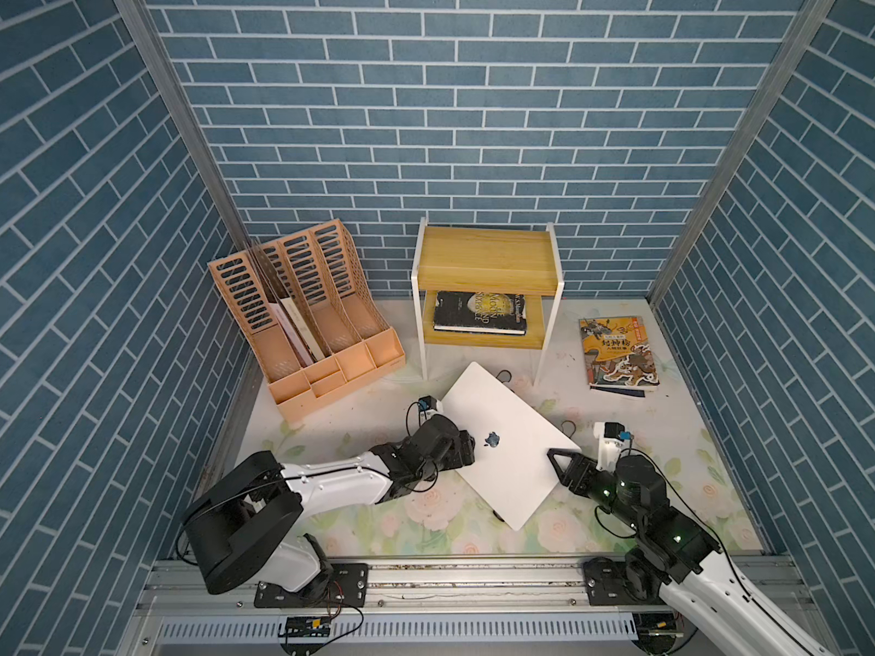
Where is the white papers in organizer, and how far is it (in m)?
(306, 347), 0.927 m
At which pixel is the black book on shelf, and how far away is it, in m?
(454, 311), 0.961 m
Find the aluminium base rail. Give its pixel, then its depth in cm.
(430, 586), 76.4 cm
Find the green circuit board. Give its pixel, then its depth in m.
(291, 627), 0.731 m
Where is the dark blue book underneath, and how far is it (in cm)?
(621, 391), 102.2 cm
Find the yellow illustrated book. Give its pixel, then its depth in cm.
(617, 351), 108.5 cm
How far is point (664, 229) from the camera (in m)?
1.08
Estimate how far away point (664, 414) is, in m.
1.00
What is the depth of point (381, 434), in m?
0.95
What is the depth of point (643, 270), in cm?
119.5
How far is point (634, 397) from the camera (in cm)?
100.8
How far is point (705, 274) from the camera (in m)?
1.03
